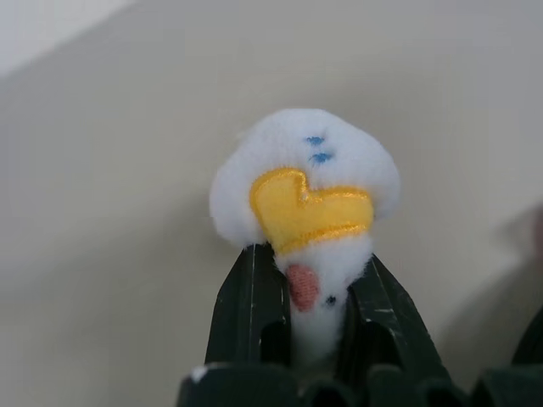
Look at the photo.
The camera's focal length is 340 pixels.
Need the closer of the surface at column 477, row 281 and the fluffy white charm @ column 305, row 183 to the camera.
fluffy white charm @ column 305, row 183
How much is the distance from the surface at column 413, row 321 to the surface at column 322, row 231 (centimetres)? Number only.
2.4
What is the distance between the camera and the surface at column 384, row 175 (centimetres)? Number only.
8.0
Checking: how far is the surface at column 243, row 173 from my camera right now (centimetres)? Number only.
8.0
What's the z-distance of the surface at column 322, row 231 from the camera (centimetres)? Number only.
6.7
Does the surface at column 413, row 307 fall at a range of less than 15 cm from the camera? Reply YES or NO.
YES
